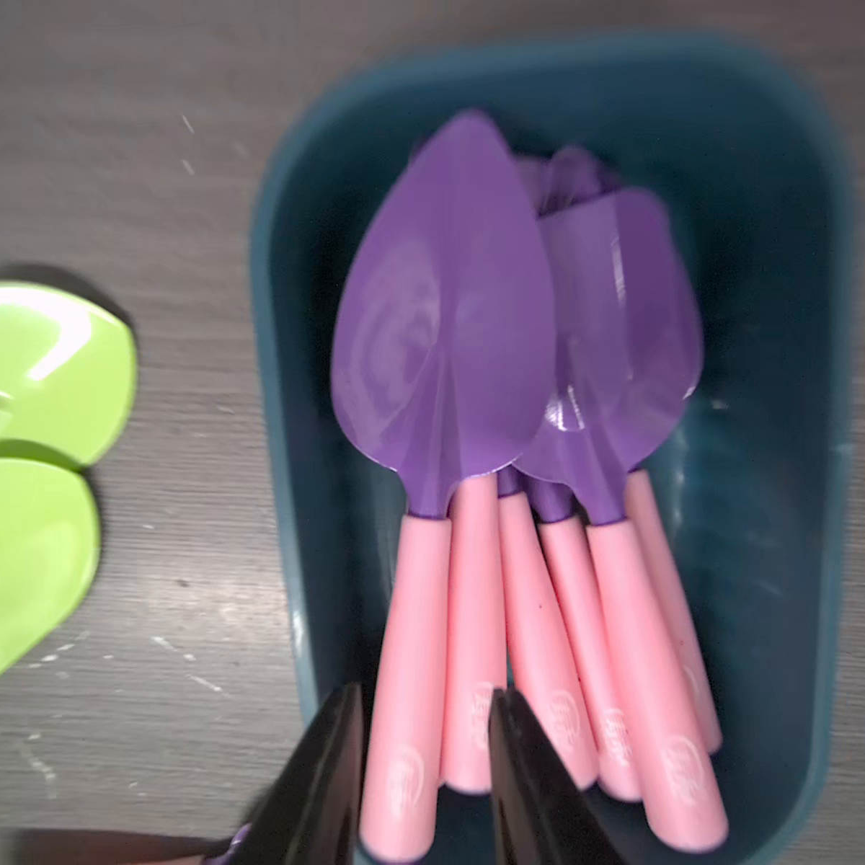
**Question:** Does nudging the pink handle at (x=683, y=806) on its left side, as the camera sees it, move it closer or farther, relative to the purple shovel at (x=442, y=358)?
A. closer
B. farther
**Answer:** B.

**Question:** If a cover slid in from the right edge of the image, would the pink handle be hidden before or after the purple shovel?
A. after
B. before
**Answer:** B.

